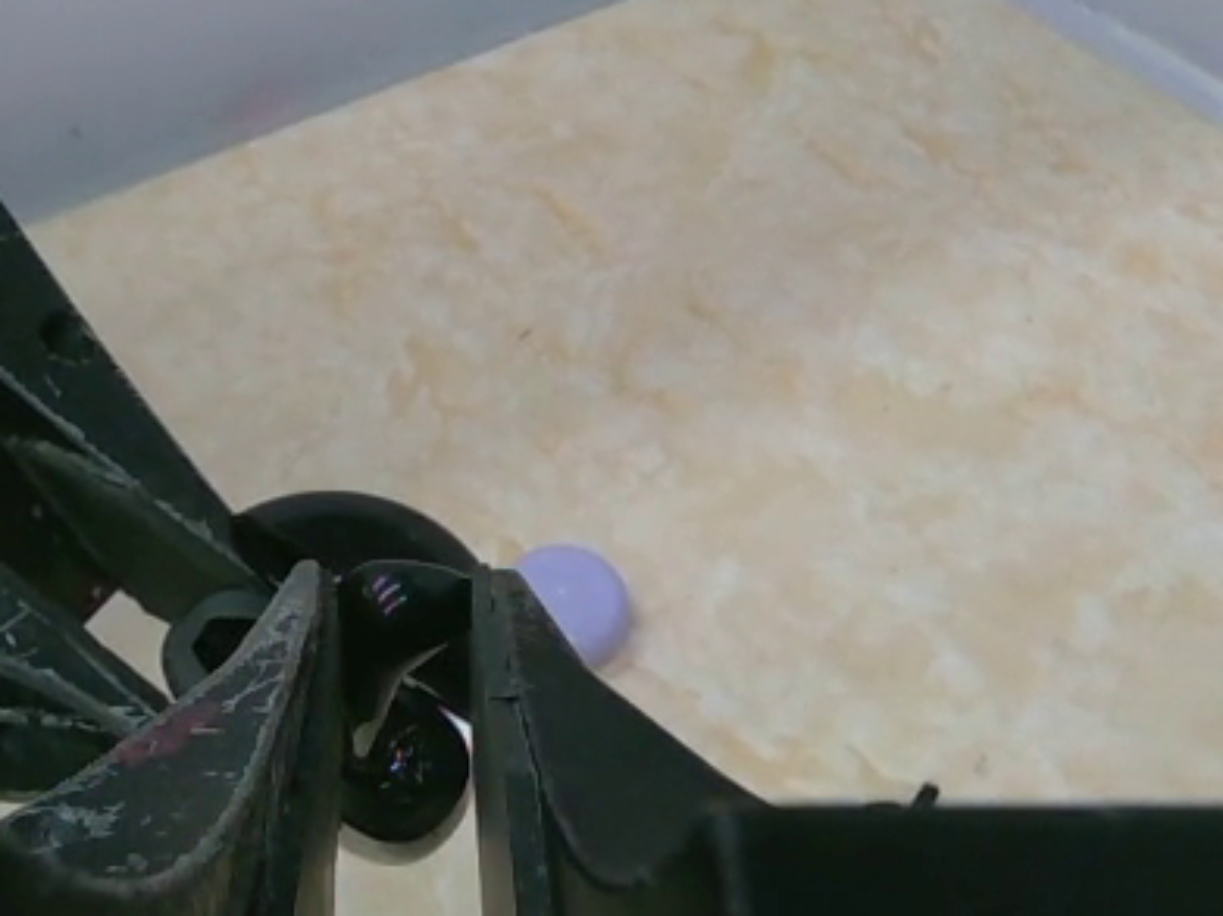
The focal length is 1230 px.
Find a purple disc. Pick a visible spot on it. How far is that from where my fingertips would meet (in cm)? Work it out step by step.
Where the fingertips would meet: pixel (422, 592), depth ~ 14.9 cm
Purple disc: pixel (573, 579), depth ~ 45.6 cm
Forward = object depth - fingertip depth = 45.6 - 14.9 = 30.7 cm
Right of the fingertips ~ 4.8 cm
Down from the fingertips ~ 3.7 cm
Total distance = sqrt(forward**2 + right**2 + down**2) = sqrt(30.7**2 + 4.8**2 + 3.7**2) = 31.3 cm
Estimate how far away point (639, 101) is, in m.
0.682
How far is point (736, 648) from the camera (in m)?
0.457
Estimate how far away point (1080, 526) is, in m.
0.482
